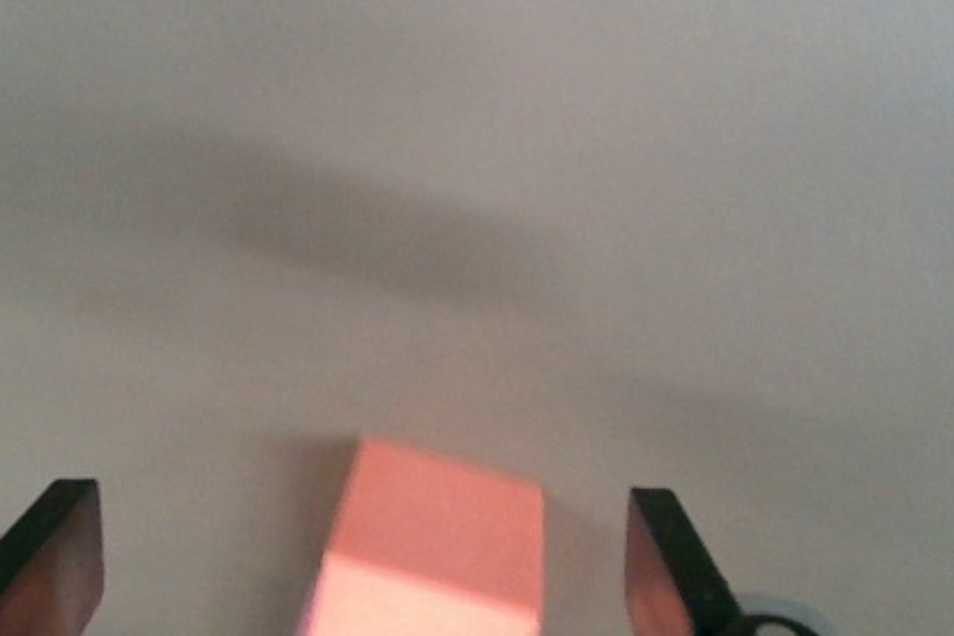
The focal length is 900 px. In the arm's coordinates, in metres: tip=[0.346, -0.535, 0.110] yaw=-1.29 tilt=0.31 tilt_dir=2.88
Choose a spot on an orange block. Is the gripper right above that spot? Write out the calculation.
Orange block: at (427, 597)
Spot straight below the gripper: (449, 267)
Error right in the picture ≈ 0.002 m
Error up in the picture ≈ -0.068 m
Picture right, in the arm's axes = (cos(yaw), sin(yaw)) = (cos(-1.29), sin(-1.29)) = (0.277, -0.961)
Picture up, in the arm's axes = (-sin(yaw), cos(yaw)) = (0.961, 0.277)
Move = error right · picture right + error up · picture up = 0.002 · (0.277, -0.961) + (-0.068) · (0.961, 0.277) = (-0.065, -0.021) m
New position = tip + move = (0.346, -0.535) + (-0.065, -0.021) = (0.281, -0.556) m
Distance to move = √((-0.065)² + (-0.021)²) = 0.068 m
Lined up (within 0.02 m)? 0.068 ≥ 0.02, so no
